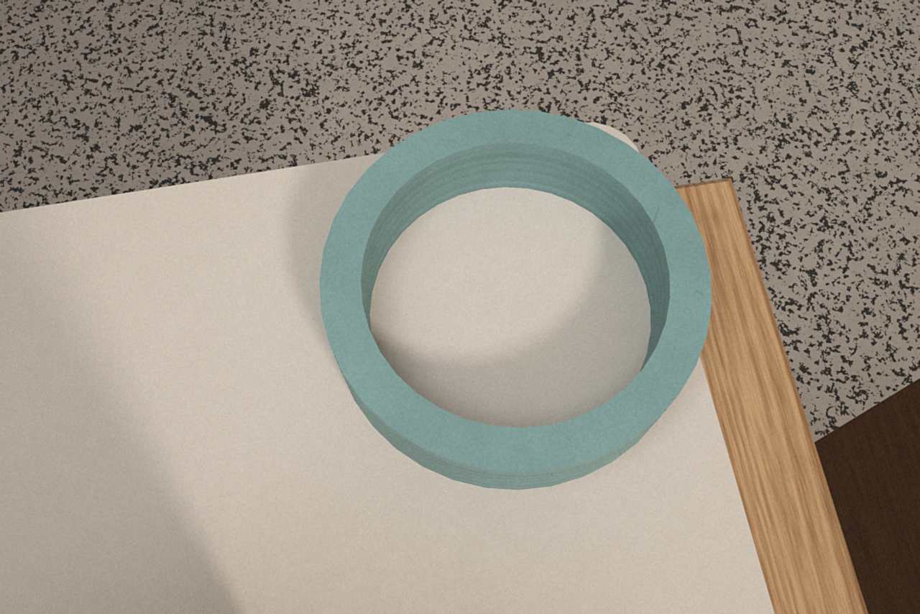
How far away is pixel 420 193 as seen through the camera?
24.2 centimetres

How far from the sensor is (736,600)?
0.216 metres

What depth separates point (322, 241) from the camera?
251 mm

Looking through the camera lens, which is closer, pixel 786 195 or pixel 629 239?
pixel 629 239

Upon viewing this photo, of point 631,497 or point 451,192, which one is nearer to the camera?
point 631,497

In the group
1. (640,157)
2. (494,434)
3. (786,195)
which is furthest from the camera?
(786,195)

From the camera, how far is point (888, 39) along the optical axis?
138.4 cm

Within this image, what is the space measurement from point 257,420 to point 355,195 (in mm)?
63

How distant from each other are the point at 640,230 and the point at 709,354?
0.038 metres

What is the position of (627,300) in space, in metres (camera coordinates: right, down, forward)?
(0.046, -0.002, 0.244)

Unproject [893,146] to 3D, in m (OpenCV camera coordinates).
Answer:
(0.635, -0.235, 1.315)

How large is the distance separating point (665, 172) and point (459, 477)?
1.144 meters

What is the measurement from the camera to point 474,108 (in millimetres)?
1340

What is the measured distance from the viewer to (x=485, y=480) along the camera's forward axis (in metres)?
0.217

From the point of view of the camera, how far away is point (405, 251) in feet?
0.819

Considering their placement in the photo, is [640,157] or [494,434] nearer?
[494,434]

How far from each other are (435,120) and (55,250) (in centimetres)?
111.6

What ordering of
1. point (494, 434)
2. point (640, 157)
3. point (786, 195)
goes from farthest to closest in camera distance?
point (786, 195) → point (640, 157) → point (494, 434)

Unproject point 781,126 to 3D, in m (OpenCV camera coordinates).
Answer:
(0.476, -0.267, 1.328)

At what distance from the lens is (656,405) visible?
0.209m

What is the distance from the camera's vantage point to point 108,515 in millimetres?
223

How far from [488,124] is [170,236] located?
0.094 m

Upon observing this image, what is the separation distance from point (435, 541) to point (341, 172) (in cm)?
10.7
